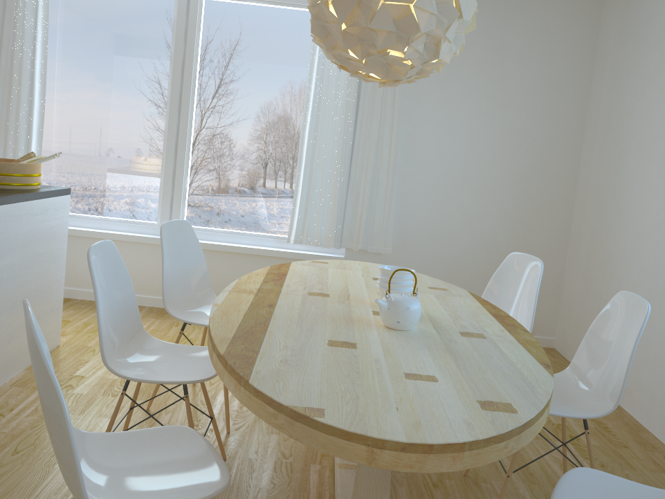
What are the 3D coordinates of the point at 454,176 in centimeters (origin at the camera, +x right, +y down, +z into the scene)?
(92, -55, 461)

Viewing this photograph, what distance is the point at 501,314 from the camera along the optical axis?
256 cm

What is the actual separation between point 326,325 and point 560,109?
10.7 ft

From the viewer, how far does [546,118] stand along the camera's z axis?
4.55 meters

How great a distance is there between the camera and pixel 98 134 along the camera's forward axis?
465cm

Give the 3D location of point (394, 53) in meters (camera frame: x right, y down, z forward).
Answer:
(0.22, -0.68, 2.10)

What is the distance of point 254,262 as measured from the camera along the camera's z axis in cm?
472

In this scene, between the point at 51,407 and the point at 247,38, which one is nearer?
the point at 51,407

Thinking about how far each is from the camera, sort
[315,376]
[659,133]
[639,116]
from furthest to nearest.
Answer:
[639,116]
[659,133]
[315,376]

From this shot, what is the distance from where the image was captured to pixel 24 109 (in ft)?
14.6

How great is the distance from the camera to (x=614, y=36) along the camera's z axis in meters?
4.20

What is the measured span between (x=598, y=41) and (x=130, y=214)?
3777 mm

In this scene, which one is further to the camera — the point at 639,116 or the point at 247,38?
the point at 247,38

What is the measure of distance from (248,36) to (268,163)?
3.18 feet

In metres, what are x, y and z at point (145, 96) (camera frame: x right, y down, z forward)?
(-1.42, -1.16, 4.61)

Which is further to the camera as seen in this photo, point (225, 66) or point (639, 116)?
point (225, 66)

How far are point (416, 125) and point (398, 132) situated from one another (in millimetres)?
166

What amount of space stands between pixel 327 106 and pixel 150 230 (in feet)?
5.46

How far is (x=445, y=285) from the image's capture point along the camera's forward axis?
3.05m

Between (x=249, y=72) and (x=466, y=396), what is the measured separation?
3571 mm

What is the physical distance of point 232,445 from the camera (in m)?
2.75

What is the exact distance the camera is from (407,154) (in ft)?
15.1

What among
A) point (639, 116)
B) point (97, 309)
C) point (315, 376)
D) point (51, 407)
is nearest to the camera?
point (51, 407)
